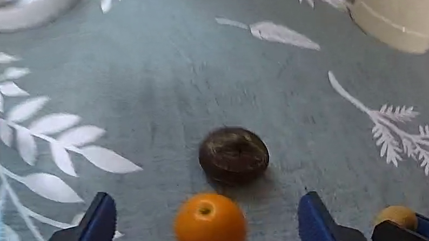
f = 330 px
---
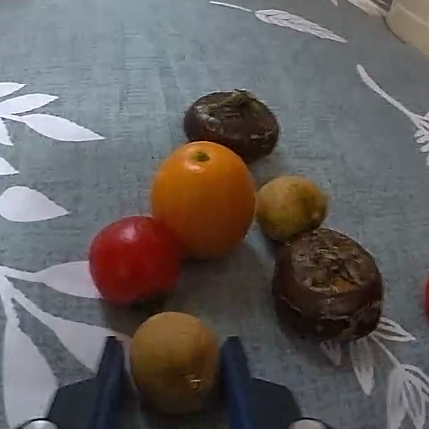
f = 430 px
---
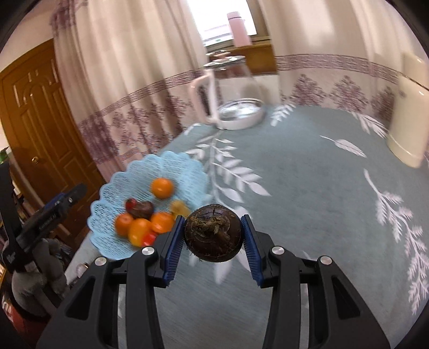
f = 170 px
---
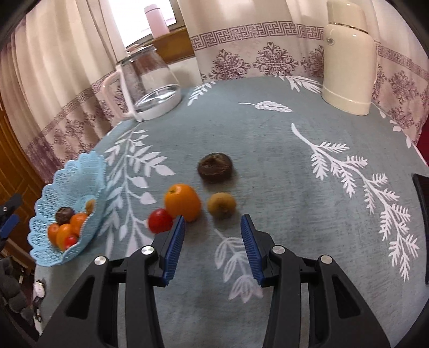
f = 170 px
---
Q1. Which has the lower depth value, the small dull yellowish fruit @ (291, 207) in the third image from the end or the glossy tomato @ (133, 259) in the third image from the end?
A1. the glossy tomato

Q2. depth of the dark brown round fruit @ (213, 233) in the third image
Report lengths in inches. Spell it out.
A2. four inches

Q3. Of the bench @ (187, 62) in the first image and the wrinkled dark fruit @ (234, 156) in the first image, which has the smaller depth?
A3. the wrinkled dark fruit

